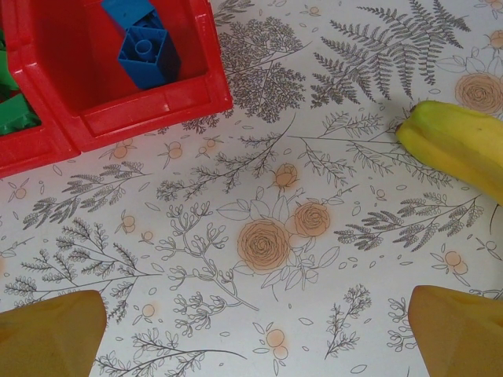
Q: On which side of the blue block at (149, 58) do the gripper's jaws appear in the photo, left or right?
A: right
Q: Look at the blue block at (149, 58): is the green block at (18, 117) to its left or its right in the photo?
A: left
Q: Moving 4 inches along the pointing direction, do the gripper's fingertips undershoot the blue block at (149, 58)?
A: yes
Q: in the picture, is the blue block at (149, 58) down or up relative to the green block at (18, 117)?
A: up
